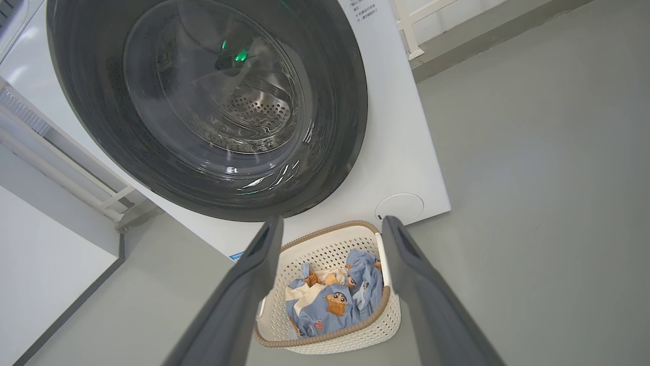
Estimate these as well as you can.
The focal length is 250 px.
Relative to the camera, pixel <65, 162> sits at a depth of 144.4 cm.
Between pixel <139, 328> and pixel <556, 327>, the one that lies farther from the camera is pixel <139, 328>.
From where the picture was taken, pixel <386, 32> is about 32.9 cm away.
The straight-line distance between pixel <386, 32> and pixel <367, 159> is 20.6 cm.
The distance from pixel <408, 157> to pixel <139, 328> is 104.5 cm.
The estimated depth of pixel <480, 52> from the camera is 98.5 cm.
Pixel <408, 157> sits 45.7 cm from the camera.
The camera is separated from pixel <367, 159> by 46.2 cm.
